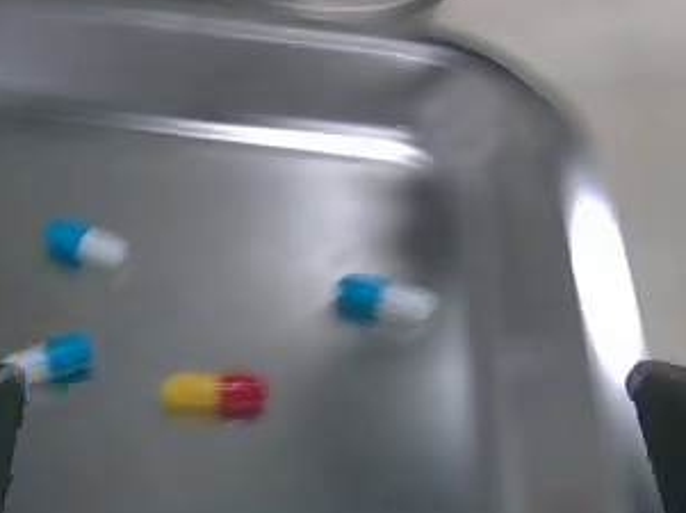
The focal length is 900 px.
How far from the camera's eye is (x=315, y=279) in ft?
0.72

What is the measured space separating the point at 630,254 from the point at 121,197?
0.13 metres

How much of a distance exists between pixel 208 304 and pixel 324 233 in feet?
0.12

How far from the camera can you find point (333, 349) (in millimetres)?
208

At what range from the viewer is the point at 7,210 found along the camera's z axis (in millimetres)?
220

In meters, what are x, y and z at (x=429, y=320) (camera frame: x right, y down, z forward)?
(0.020, 0.016, 0.217)

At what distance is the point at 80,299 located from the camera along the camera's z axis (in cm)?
20.6

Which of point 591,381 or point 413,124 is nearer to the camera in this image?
point 591,381

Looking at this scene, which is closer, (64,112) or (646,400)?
(646,400)

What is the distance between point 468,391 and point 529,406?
0.048 ft

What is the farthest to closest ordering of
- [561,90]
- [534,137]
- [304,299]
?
[561,90] → [534,137] → [304,299]

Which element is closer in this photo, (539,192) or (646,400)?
(646,400)

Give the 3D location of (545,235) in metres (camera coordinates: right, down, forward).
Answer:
(0.047, -0.004, 0.218)

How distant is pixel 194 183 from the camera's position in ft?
0.77

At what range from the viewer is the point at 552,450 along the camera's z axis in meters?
0.19

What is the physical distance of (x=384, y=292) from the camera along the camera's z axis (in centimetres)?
21.6

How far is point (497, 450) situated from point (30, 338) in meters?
0.11

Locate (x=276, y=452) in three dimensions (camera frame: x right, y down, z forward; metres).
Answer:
(-0.014, 0.042, 0.188)

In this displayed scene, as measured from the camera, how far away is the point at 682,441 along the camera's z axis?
0.09 m

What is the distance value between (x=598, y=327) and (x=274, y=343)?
70mm

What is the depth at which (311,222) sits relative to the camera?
0.23 meters

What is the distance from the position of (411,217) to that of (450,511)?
0.268ft

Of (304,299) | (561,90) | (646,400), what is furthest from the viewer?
(561,90)
